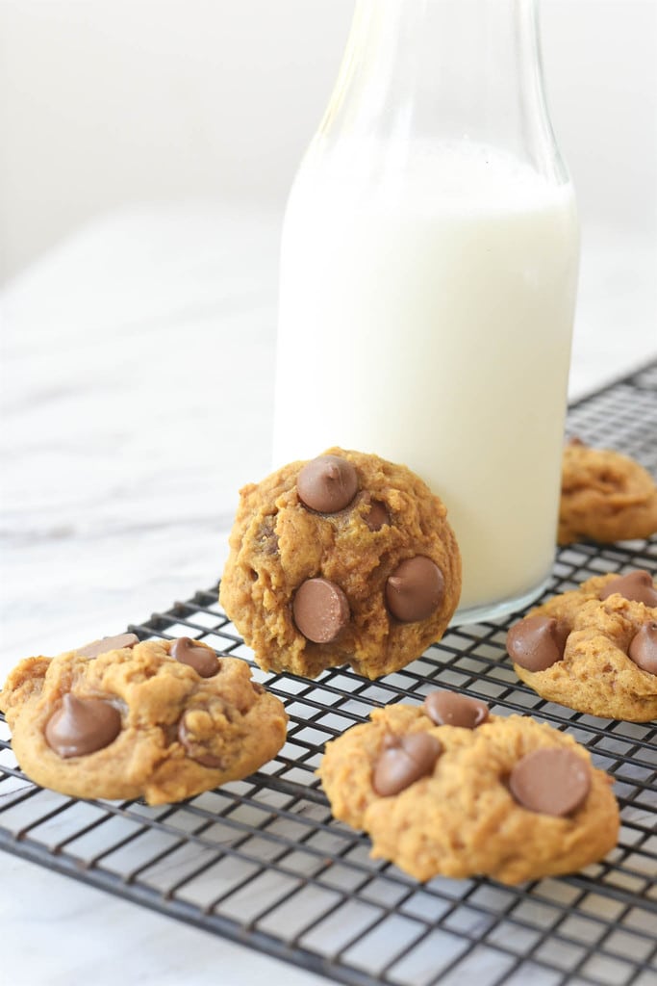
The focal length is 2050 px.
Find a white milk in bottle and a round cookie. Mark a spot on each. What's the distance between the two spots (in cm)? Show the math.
White milk in bottle: at (440, 344), depth: about 49.0 cm
Round cookie: at (472, 795), depth: about 39.4 cm
Gap across the image: about 9.4 cm
Depth gap = 49.0 - 39.4 = 9.6 cm
Distance = sqrt(gap across the image^2 + depth gap^2) = sqrt(9.4^2 + 9.6^2) = 13.4 cm
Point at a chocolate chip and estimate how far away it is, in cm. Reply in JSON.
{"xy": [550, 781], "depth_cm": 39.8}
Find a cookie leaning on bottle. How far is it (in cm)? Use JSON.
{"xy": [340, 566], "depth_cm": 46.8}
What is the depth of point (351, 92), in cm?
49.1
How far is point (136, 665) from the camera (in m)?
0.427
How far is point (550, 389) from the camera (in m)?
0.512
